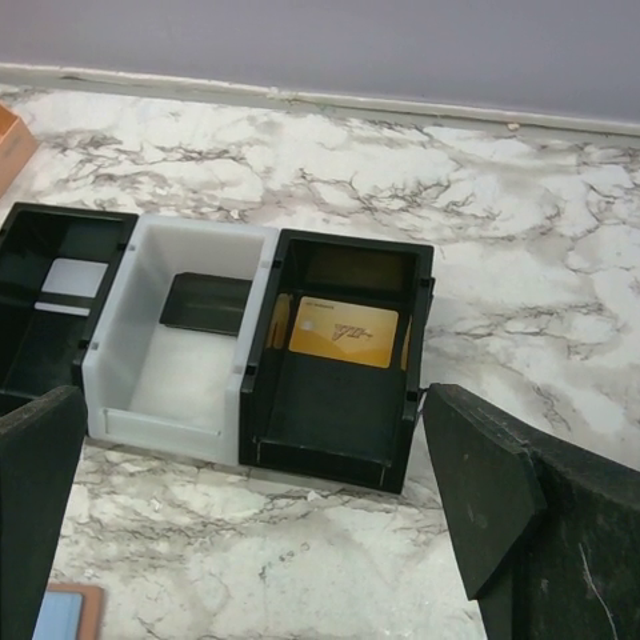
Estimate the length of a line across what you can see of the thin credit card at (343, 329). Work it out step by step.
Real span ≈ 5.1 cm
Edges: (338, 359), (348, 303)
Span in the image = √((348 − 338)² + (359 − 303)²) = 57 px
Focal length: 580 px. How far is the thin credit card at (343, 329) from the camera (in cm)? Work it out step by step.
Depth = focal length × real span / span in the image = 580 × 5.1 / 57 = 51.9 cm
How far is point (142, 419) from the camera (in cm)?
43.6
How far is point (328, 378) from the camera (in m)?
0.480
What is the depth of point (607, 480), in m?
0.083
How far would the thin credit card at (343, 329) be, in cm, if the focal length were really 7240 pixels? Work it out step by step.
Depth = focal length × real span / span in the image = 7240 × 5.1 / 57 = 647.8 cm
